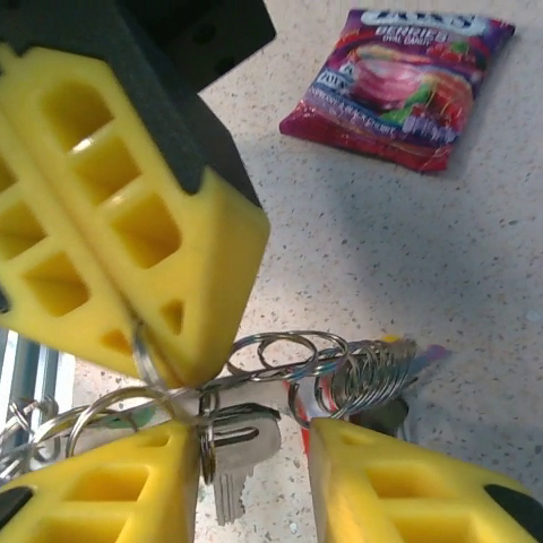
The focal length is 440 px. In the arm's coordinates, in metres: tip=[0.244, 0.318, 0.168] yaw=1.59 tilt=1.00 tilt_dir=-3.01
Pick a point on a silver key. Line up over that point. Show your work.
Silver key: pixel (248, 458)
Going straight down, the gripper lands at: (263, 450)
Gap right in the picture: about -0.004 m
Gap up in the picture: about -0.002 m
Picture right, in the arm's axes = (cos(yaw), sin(yaw)) = (cos(1.59), sin(1.59)) = (-0.019, 1.000)
Picture up, in the arm's axes = (-sin(yaw), cos(yaw)) = (-1.000, -0.019)
Move = gap right * picture right + gap up * picture up = -0.004 * (-0.019, 1.000) + (-0.002) * (-1.000, -0.019) = (0.002, -0.004) m
Target = tip + move = (0.244, 0.318) + (0.002, -0.004) = (0.246, 0.314) m
Length of the move = sqrt(0.002^2 + (-0.004)^2) = 0.004 m
Lined up before moving (within 0.02 m)? 0.004 < 0.02, so yes
